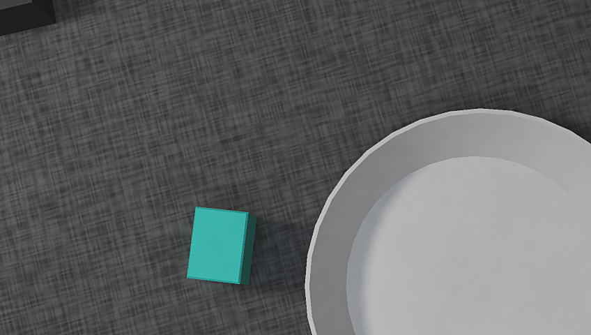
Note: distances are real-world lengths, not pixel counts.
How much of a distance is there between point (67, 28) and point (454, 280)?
345 mm

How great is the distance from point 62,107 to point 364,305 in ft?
0.882

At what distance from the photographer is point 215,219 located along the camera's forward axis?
0.640 meters

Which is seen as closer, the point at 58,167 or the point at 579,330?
the point at 579,330

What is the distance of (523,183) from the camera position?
26.62 inches

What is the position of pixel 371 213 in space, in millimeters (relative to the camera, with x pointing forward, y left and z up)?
(681, -55, -33)

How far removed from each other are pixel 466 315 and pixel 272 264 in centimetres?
14.3

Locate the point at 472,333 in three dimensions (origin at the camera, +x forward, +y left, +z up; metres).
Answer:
(0.665, -0.124, -0.117)

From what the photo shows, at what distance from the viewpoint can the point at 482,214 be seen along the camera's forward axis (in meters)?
0.675

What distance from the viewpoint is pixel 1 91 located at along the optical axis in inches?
28.21

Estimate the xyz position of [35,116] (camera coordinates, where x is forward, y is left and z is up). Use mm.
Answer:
(712, 196, 38)

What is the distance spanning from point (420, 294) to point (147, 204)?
0.688 ft

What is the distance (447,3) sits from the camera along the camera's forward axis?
701mm

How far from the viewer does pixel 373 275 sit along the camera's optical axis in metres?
0.675

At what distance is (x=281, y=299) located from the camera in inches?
26.85

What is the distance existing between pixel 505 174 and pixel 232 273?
0.209m

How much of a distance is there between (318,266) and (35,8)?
27.5 centimetres

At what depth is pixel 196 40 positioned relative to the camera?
2.332 feet

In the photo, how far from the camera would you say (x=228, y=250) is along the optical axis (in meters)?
0.637
